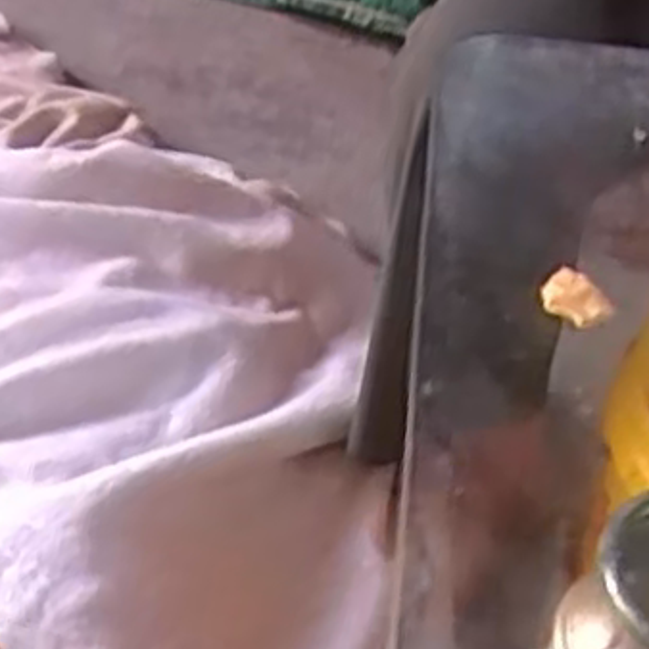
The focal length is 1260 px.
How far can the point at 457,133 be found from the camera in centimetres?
59.4

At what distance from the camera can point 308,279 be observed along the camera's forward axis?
998 mm

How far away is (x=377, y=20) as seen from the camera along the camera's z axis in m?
1.413

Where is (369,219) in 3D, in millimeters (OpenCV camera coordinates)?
(43, -103, 1252)

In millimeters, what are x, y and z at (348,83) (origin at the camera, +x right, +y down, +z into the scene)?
(26, -269, 1409)

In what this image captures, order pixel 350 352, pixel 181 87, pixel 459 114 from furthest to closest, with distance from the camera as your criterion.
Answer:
pixel 181 87 → pixel 350 352 → pixel 459 114

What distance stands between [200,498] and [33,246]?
0.272 m

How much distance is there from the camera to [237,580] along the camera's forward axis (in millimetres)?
737

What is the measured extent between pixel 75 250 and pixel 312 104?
1.758 ft

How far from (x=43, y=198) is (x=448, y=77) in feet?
1.381

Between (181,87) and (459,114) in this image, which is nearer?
(459,114)

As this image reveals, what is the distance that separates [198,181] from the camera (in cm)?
101.4

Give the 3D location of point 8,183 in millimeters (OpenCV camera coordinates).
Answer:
(-241, -108, 943)

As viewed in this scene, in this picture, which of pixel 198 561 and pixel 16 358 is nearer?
pixel 198 561

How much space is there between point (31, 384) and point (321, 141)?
1.989ft

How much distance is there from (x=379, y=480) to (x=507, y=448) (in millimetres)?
136

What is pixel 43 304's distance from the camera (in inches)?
33.88

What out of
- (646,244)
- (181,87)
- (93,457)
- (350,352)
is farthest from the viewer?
(181,87)

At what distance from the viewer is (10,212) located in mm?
922

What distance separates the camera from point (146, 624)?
697mm

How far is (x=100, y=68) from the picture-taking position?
4.600 feet

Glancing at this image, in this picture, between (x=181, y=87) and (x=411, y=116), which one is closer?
(x=411, y=116)

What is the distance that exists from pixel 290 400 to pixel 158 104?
0.588 metres
